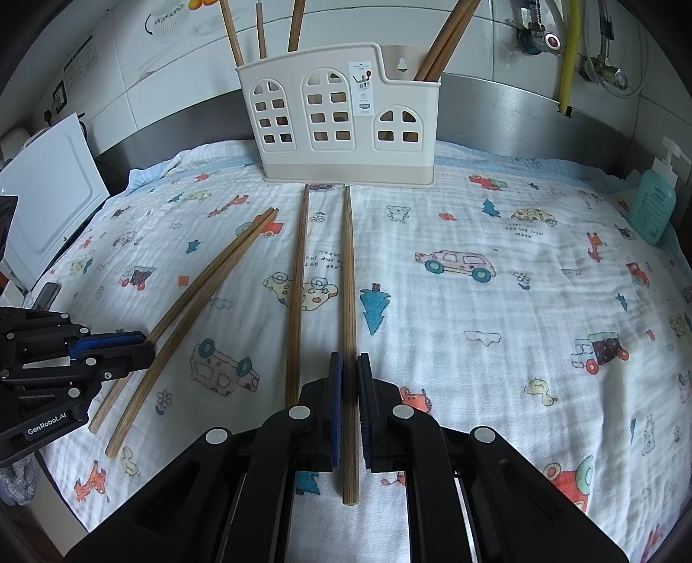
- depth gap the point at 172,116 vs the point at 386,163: 0.091 m
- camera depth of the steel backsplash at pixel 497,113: 0.263 m
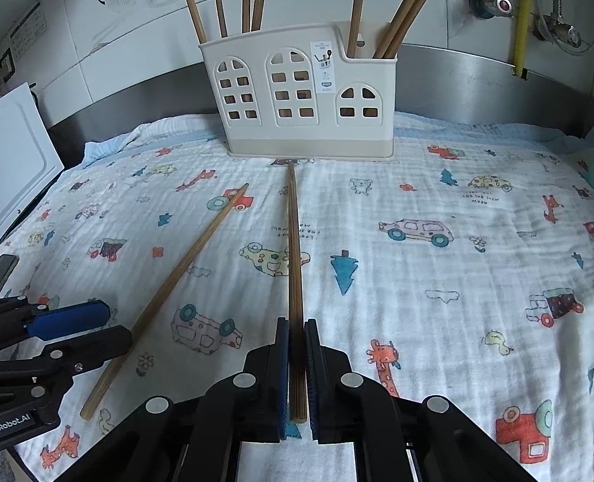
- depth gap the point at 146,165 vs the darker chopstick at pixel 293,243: 0.178 m
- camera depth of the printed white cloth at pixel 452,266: 0.165 m
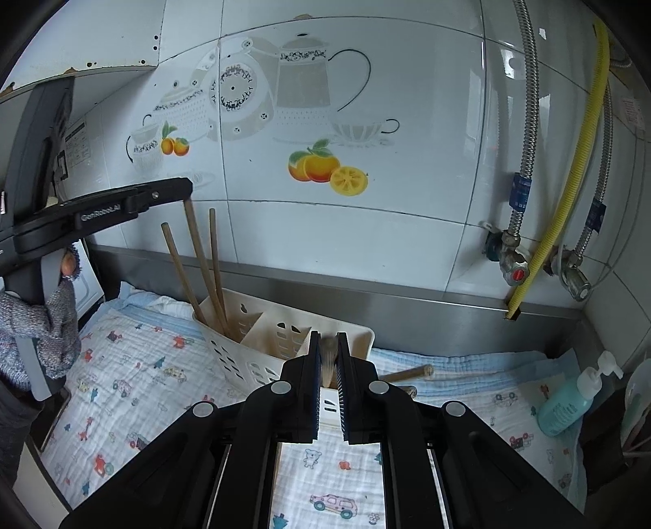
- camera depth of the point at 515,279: 0.224 m
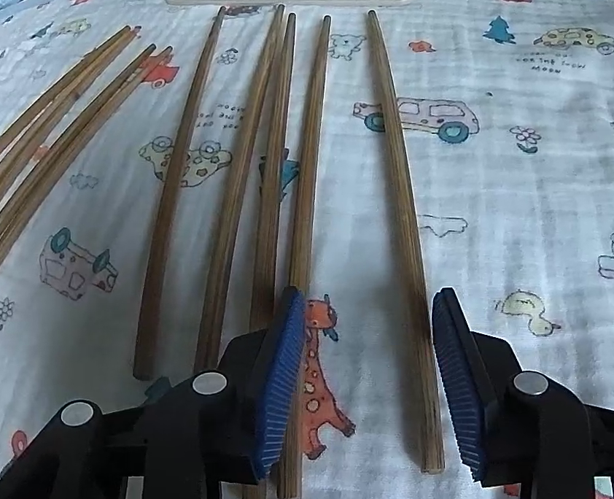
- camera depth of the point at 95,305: 0.160 m
